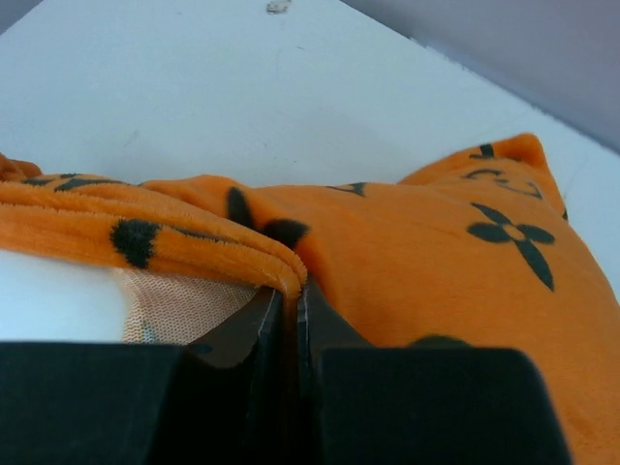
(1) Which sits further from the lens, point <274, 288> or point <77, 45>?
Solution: Point <77, 45>
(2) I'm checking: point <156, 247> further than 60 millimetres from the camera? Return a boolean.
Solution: True
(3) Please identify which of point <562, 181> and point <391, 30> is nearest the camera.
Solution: Point <562, 181>
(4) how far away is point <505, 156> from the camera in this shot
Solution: 341 millimetres
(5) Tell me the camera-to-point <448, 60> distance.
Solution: 399 millimetres
